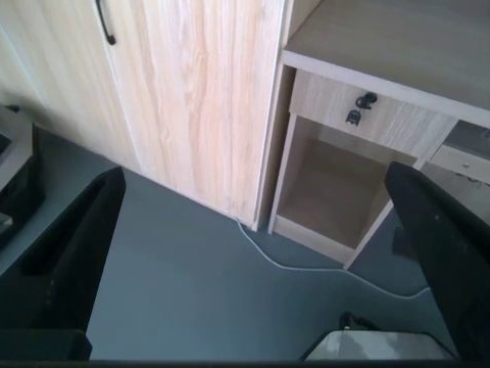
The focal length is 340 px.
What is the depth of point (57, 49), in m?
0.94
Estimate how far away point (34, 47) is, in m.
0.99
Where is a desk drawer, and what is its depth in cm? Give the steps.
Position in the image: (400, 126)
Edges: (293, 92), (443, 140)
Apparent size = sqrt((443 - 293)^2 + (140 - 92)^2) = 157 px
Real size: about 29.9 cm
Distance = focal length * real size / apparent size = 340 * 29.9 / 157 = 64.8 cm
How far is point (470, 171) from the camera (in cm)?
65.3
